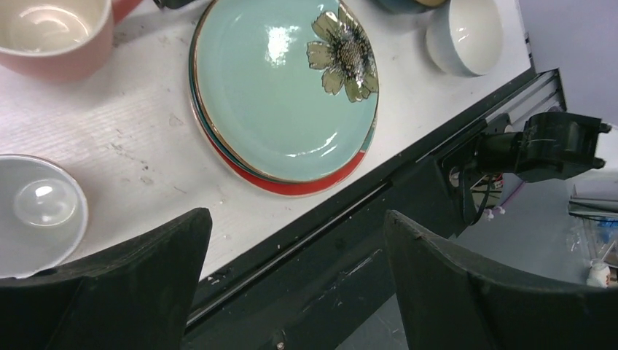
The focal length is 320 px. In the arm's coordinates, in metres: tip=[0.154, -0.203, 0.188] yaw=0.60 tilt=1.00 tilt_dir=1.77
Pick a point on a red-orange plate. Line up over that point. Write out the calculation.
Red-orange plate: pixel (307, 188)
Where the gripper would land: (207, 195)
Error right in the picture ~ 0.094 m
Error up in the picture ~ 0.006 m
Picture right, in the arm's axes = (cos(yaw), sin(yaw)) = (cos(0.60), sin(0.60)) = (0.825, 0.565)
Picture up, in the arm's axes = (-sin(yaw), cos(yaw)) = (-0.565, 0.825)
Move = error right * picture right + error up * picture up = 0.094 * (0.825, 0.565) + 0.006 * (-0.565, 0.825) = (0.074, 0.058) m
Goal = tip + move = (0.154, -0.203) + (0.074, 0.058) = (0.228, -0.145) m
Distance to move = sqrt(0.074**2 + 0.058**2) = 0.094 m
Lined up before the move (within 0.02 m)? 0.094 >= 0.02, so no
